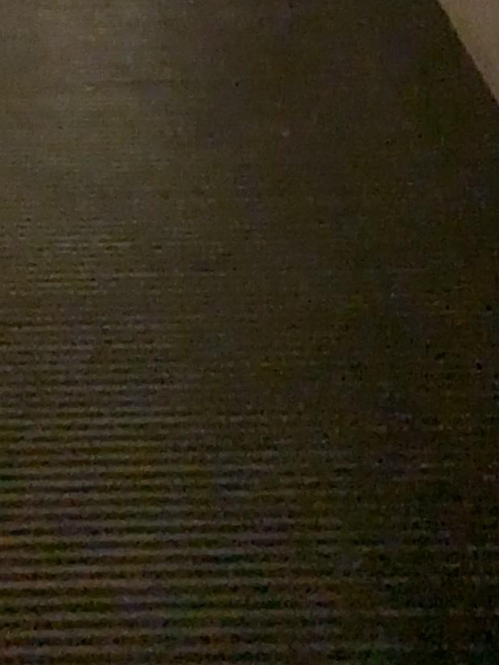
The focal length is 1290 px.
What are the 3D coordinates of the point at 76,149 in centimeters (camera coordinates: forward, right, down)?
(314, -43, -45)

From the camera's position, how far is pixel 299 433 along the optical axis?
227 centimetres

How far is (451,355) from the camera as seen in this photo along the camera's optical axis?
2.47 metres

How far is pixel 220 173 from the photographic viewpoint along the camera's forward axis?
305 centimetres

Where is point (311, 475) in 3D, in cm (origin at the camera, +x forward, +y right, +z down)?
(218, 10, 23)

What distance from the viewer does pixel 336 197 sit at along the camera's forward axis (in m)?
2.96

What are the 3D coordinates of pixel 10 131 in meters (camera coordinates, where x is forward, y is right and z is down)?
(3.22, -0.61, -0.51)

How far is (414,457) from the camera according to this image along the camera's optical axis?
7.29ft

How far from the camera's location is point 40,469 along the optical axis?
2.16 m

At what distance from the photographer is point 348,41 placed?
12.2 feet

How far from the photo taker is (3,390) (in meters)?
2.34

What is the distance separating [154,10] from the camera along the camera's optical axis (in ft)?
12.8
